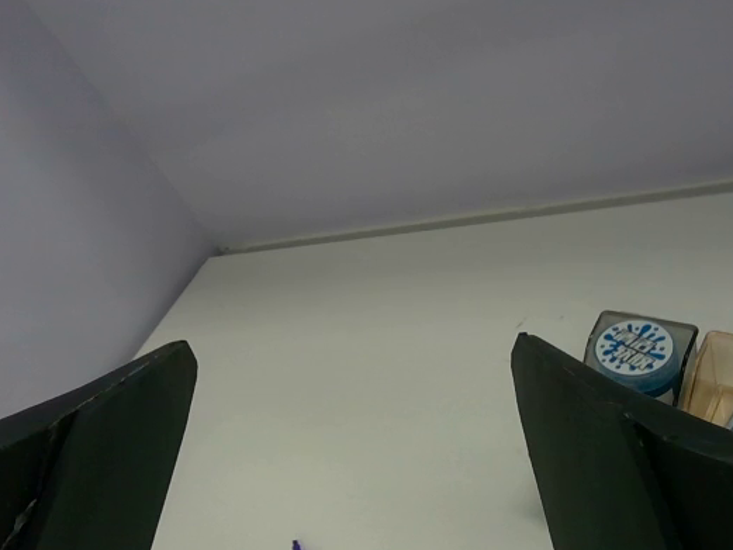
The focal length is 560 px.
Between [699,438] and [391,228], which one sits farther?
[391,228]

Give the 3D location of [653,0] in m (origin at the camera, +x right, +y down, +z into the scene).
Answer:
(0.283, -0.271, 0.543)

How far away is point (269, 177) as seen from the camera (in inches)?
35.89

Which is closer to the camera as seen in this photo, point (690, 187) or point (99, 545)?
point (99, 545)

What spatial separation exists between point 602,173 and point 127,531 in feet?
2.320

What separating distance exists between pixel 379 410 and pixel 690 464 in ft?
1.837

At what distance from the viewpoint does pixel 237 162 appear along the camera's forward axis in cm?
91.2

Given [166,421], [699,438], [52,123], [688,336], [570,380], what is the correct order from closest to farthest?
[699,438], [570,380], [166,421], [688,336], [52,123]

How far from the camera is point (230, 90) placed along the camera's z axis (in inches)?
31.71

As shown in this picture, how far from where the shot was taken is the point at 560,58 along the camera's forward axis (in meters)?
0.616

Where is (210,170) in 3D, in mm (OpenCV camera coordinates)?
(-265, -176, 947)

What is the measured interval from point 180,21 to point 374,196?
360 millimetres

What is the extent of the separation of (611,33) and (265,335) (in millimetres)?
580

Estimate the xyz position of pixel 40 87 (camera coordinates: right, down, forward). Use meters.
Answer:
(-0.480, -0.275, 0.815)

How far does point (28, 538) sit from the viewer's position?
3.09 inches

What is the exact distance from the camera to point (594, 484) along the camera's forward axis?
9.5 centimetres

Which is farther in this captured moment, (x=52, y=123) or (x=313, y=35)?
(x=52, y=123)

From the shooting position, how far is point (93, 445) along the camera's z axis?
96mm

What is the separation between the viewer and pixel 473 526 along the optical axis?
471 mm

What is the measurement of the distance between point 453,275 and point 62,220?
58.8 cm

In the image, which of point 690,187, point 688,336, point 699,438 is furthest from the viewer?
point 690,187

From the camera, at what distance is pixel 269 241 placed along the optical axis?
40.63 inches

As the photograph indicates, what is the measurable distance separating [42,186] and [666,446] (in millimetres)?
915
